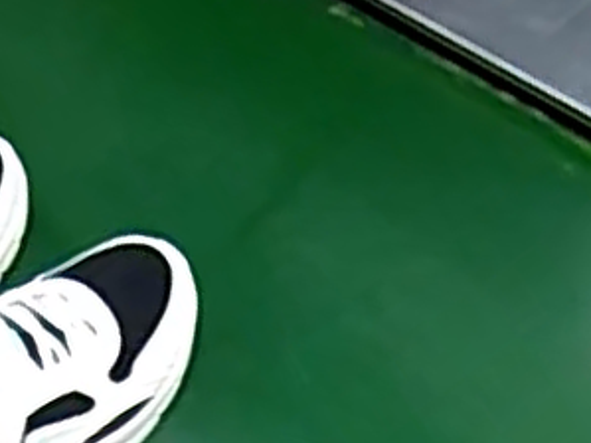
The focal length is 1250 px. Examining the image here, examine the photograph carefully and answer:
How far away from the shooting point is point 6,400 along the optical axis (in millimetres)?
578

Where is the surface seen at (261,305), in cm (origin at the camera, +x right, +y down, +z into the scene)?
(-2.0, 5.0, 74.8)

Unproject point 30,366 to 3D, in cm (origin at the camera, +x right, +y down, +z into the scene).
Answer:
(-13.0, 7.1, 60.4)

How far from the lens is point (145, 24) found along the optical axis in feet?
2.92

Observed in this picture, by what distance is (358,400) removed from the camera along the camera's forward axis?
0.73m

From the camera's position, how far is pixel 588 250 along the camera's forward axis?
31.40 inches

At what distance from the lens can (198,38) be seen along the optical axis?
888 millimetres

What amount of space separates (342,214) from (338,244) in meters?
0.02

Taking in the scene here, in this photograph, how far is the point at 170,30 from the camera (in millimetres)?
889

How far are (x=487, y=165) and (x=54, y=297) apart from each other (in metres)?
0.32

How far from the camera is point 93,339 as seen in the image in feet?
2.11

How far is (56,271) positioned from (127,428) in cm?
9.4

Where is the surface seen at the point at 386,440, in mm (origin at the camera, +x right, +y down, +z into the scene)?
(52, 125, 718)

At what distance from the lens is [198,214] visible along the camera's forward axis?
78.2 centimetres

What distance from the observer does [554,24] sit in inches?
34.74
